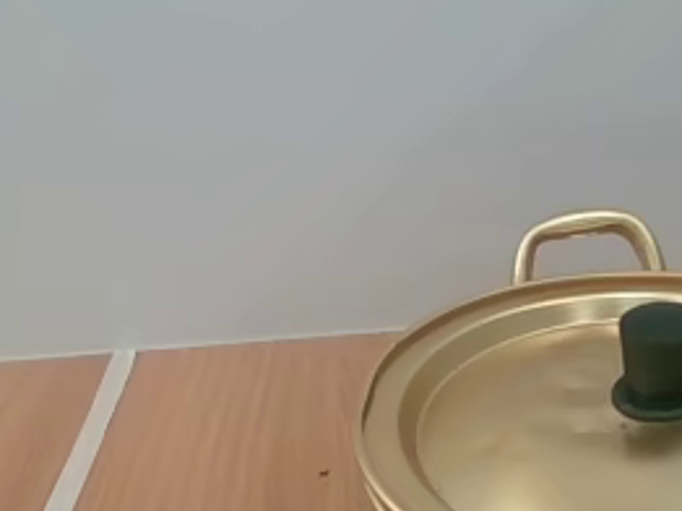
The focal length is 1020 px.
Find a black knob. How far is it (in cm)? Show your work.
Location: (659, 361)
Edge pixels: (663, 301), (663, 421)
Apparent span = 421 - 301 = 120 px
Real span ≈ 3.3 cm
Distance = focal length * real span / apparent span = 1020 * 3.3 / 120 = 28.1 cm
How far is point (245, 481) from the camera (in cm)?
39.9
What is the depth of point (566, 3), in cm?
42.0
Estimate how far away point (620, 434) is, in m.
0.268
